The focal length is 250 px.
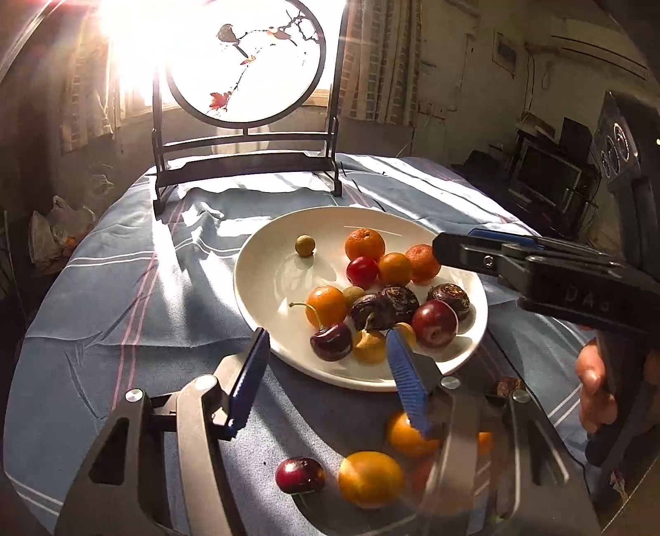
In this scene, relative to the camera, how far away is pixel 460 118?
114.2 centimetres

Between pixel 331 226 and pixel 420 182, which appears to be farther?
pixel 420 182

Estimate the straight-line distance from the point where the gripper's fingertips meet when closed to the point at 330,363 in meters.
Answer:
0.06

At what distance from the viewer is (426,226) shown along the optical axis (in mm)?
402

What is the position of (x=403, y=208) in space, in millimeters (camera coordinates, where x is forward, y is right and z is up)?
(451, 142, 118)

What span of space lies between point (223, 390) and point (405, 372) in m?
0.07

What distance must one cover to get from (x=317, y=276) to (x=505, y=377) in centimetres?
21.3

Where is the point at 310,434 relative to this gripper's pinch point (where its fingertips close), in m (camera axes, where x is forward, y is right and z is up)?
(0.017, -0.011, -0.077)

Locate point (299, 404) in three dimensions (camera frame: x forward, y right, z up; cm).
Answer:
(16.1, -2.0, -9.4)

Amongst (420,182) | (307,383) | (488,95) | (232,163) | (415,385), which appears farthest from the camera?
(488,95)

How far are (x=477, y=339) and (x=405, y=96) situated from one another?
1.11 meters

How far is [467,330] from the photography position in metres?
0.21

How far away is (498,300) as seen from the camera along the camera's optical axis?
0.27 meters

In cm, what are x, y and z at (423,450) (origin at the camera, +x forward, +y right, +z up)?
(11.6, 5.7, -10.7)

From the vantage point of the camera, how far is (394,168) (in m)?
0.67

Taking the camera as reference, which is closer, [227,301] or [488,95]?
[227,301]

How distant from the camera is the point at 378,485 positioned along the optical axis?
0.10 meters

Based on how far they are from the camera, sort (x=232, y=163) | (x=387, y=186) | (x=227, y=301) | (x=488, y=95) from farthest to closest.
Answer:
1. (x=488, y=95)
2. (x=387, y=186)
3. (x=232, y=163)
4. (x=227, y=301)

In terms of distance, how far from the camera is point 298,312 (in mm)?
225

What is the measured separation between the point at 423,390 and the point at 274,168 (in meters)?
0.48

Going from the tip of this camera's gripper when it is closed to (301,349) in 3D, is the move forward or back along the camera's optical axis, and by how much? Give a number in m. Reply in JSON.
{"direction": "forward", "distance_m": 0.060}

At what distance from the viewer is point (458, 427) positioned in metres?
0.06

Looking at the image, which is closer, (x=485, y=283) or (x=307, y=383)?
(x=307, y=383)

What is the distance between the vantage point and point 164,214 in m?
0.36

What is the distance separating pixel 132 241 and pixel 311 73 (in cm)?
43.4

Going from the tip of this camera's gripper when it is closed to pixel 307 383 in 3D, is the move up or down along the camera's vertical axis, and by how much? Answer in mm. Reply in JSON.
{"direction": "down", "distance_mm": 48}

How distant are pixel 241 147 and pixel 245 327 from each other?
1.00m
